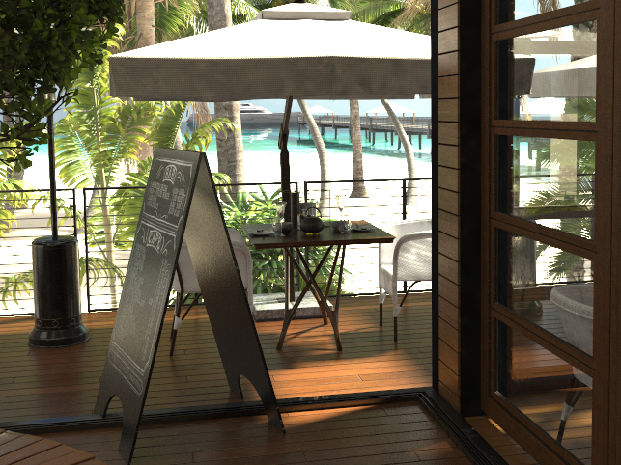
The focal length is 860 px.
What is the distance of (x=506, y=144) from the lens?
13.0 feet

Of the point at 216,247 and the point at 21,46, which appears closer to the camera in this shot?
the point at 21,46

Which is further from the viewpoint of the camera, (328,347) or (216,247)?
(328,347)

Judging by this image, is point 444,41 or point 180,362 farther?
point 180,362

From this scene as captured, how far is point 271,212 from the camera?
11.5 m

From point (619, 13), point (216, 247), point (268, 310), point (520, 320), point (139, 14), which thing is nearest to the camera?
point (619, 13)

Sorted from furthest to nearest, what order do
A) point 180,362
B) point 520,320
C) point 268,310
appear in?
point 268,310 → point 180,362 → point 520,320

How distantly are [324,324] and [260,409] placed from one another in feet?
6.18

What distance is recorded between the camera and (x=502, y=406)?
13.7 ft

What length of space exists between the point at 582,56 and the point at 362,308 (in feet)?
12.9

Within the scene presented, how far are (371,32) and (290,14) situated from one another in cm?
57

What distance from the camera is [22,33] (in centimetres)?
135

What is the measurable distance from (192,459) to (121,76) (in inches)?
77.5

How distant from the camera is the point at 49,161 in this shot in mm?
5916

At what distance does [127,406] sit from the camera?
4.14 meters

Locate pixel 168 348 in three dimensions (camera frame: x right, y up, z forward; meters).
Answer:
(-0.94, -0.77, 5.83)

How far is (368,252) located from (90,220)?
9.75m

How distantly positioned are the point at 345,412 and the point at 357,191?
102 ft

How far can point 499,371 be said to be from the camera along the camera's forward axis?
420cm

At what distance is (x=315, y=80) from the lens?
4.67m

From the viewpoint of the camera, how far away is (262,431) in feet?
14.1

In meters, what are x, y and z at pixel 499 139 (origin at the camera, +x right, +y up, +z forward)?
(0.91, 0.45, 4.05)

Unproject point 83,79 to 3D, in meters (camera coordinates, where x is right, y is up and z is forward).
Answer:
(-3.30, 2.23, 12.55)
